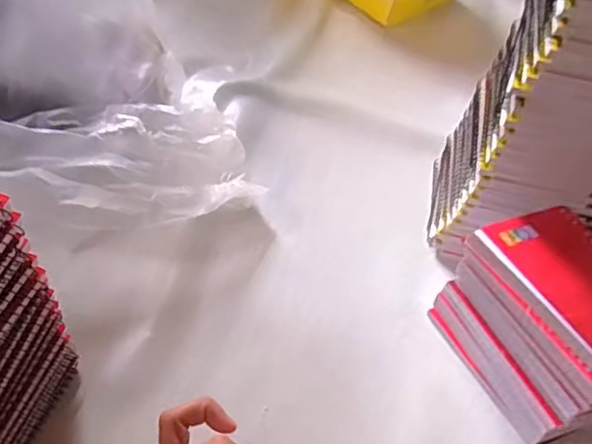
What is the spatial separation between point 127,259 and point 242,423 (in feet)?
0.596

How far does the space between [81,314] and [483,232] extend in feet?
1.024

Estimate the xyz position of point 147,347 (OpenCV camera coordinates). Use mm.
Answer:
(-120, 101, 428)

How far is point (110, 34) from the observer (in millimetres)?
517

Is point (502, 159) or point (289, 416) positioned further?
point (502, 159)

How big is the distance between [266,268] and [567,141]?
9.54 inches

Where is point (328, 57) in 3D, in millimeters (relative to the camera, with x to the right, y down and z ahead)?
(33, -200, 741)

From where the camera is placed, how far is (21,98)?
48.0 centimetres

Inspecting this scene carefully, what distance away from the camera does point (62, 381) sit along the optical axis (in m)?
0.387

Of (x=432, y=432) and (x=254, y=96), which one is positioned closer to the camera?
(x=432, y=432)

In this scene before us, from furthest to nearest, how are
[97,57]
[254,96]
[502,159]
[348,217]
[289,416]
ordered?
[254,96] → [348,217] → [97,57] → [502,159] → [289,416]

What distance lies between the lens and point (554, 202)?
18.74 inches

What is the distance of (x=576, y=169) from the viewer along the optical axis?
1.486ft

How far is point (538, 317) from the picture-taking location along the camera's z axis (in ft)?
1.326

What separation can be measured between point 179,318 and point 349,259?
0.551 feet

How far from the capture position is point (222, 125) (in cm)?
53.8

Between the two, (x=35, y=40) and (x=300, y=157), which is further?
(x=300, y=157)

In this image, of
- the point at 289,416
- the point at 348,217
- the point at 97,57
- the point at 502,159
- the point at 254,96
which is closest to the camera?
the point at 289,416

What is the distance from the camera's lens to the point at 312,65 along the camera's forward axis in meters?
0.720

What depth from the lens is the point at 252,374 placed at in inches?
16.97

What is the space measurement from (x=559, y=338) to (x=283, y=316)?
7.76 inches

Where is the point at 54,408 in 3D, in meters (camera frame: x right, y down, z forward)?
(-0.176, 0.137, 0.375)

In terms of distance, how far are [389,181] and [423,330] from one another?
0.178 m
